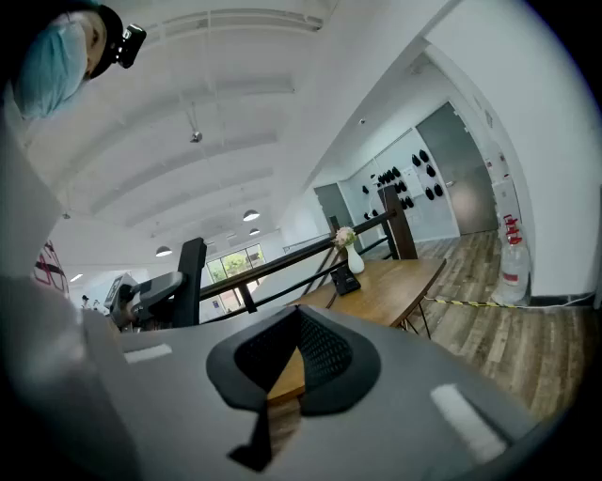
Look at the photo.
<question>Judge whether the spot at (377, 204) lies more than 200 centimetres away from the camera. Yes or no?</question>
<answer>yes</answer>
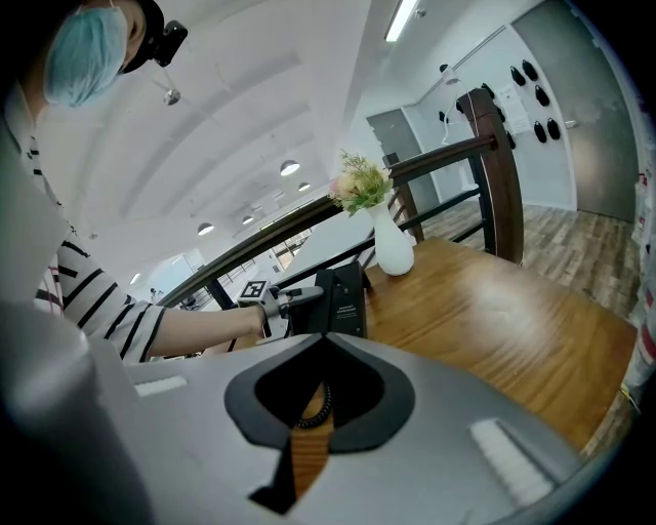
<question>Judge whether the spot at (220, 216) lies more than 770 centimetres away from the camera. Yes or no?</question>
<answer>no</answer>
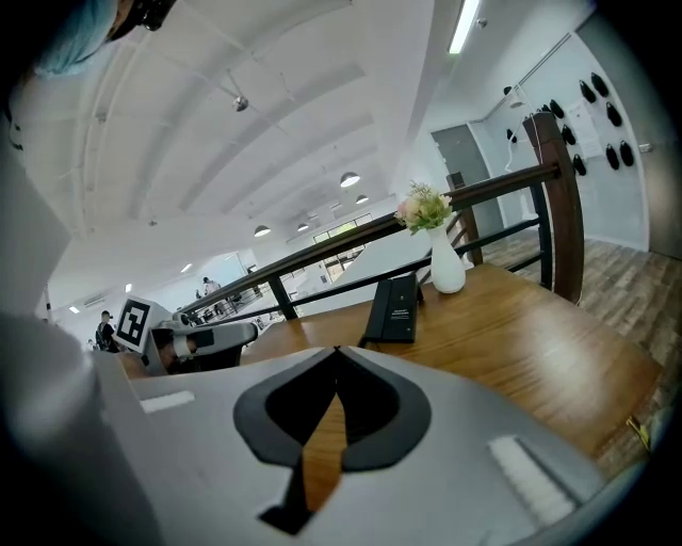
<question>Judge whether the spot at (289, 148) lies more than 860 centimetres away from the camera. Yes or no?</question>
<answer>no</answer>
